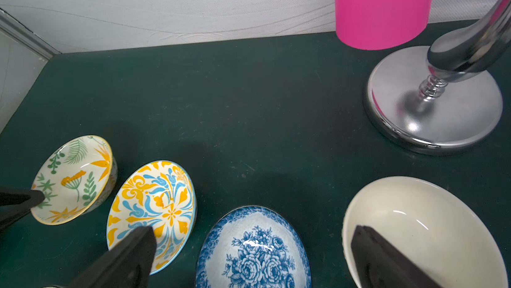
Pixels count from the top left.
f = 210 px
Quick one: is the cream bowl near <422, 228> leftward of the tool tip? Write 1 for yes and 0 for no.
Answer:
0
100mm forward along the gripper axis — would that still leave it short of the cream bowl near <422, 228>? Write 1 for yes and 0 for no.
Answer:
0
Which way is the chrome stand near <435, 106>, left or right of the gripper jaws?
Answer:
right
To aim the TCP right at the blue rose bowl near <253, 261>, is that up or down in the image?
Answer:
down
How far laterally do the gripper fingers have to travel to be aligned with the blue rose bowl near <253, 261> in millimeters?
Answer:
right: 8
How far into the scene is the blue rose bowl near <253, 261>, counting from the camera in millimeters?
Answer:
230
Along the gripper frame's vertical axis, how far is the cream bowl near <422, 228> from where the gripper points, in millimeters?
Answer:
down: 96
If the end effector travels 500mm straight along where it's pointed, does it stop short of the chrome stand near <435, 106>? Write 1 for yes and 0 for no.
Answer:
0
